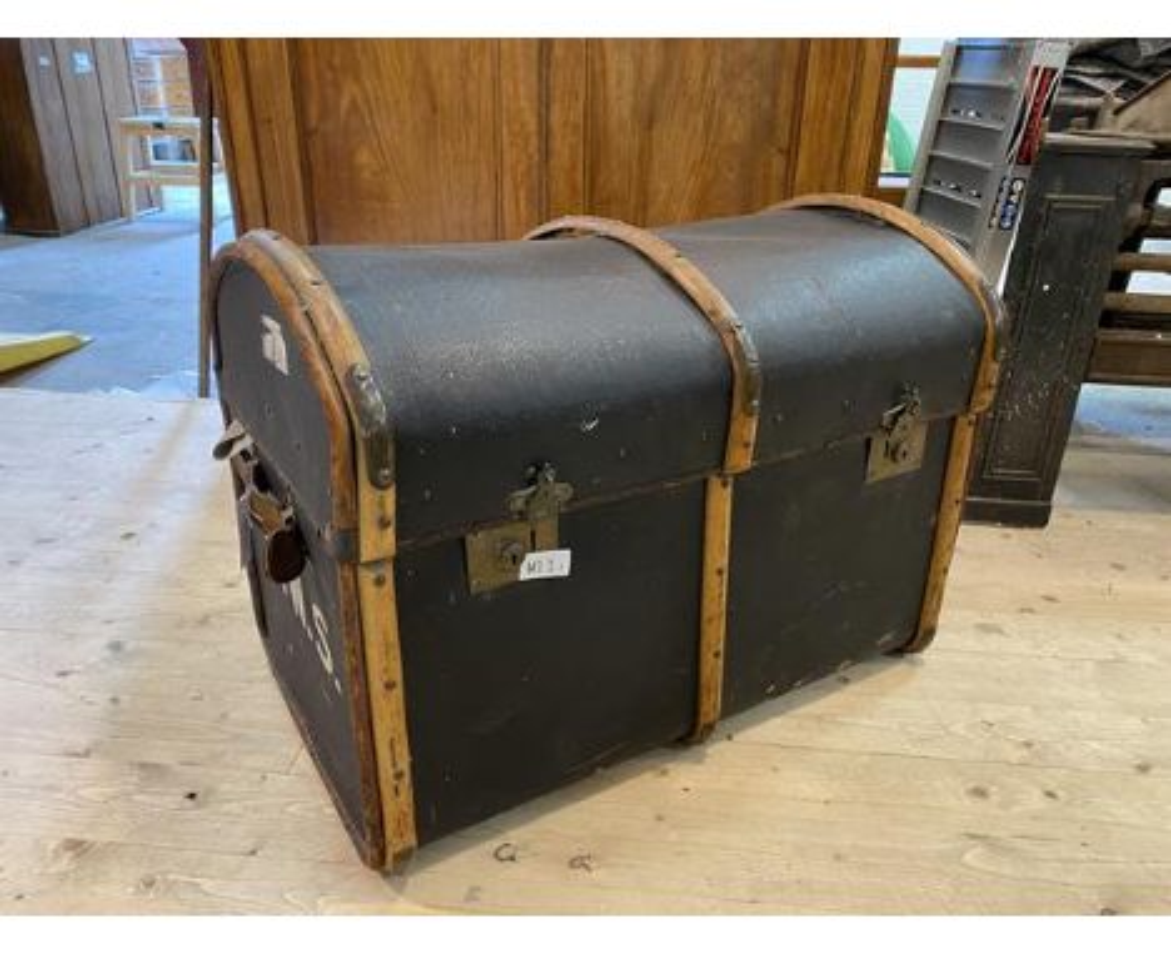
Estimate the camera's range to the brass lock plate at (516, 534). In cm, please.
~115.5 centimetres
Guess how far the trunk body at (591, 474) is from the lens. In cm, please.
~116.4 centimetres
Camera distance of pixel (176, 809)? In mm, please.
~1331 millimetres
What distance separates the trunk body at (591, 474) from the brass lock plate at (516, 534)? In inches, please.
~3.5 inches
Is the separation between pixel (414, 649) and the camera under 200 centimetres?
yes
